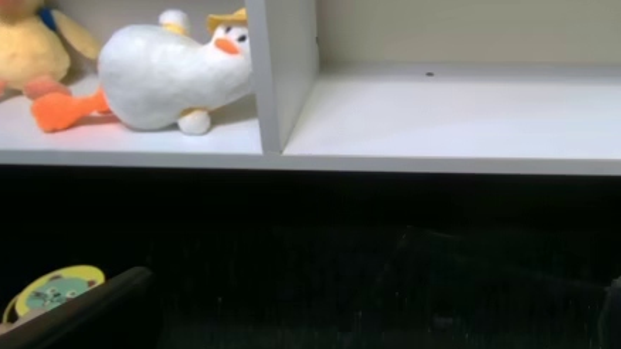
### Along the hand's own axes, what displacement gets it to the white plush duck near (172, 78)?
14.7 cm left, 4.0 cm down, 22.1 cm forward.

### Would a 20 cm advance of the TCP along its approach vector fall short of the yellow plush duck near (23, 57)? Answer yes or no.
Yes.

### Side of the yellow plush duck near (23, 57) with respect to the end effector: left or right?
Left.

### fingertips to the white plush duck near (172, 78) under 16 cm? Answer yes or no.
No.

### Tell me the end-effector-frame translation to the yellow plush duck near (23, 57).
30.2 cm left, 4.8 cm down, 28.8 cm forward.

